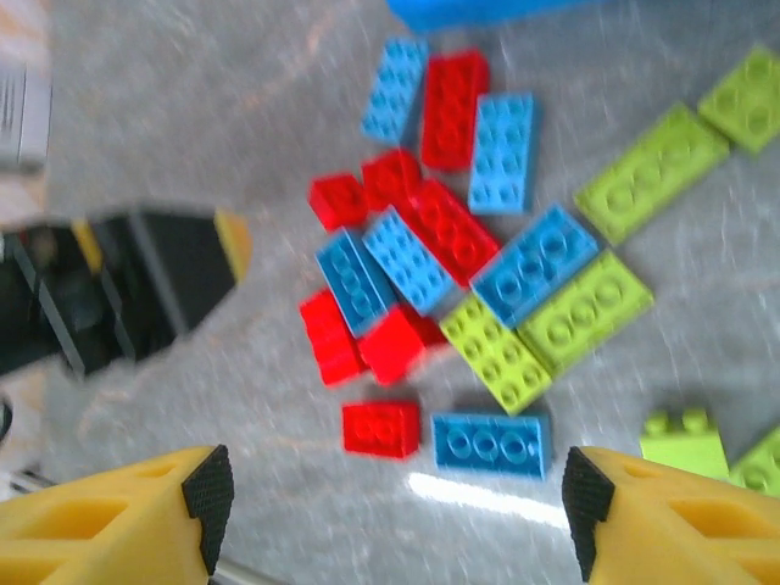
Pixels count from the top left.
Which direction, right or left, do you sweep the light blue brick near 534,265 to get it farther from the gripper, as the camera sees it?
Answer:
right
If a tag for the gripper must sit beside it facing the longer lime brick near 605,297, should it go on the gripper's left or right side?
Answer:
right
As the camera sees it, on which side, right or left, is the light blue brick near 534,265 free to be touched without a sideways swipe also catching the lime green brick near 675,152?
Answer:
left
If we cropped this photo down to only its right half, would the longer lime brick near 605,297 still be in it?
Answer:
yes
